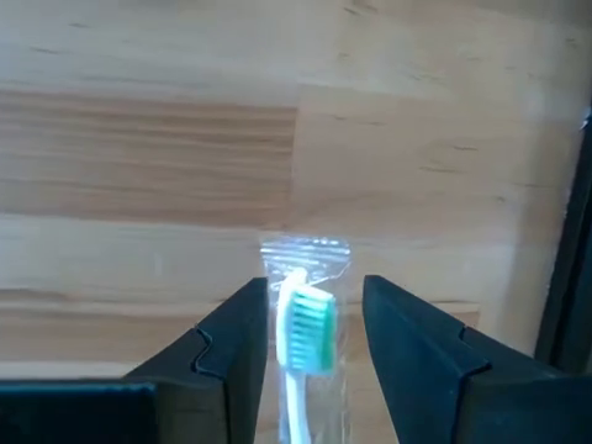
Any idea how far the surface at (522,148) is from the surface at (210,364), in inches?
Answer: Roughly 5.1 in in a straight line.
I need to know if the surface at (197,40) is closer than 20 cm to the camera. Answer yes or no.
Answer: yes
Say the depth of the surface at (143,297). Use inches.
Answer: Estimated at 4.7 in.
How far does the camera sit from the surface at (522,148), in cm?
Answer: Maybe 14.0 cm.
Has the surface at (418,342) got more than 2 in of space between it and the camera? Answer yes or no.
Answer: yes
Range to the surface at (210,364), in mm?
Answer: Estimated at 60 mm.
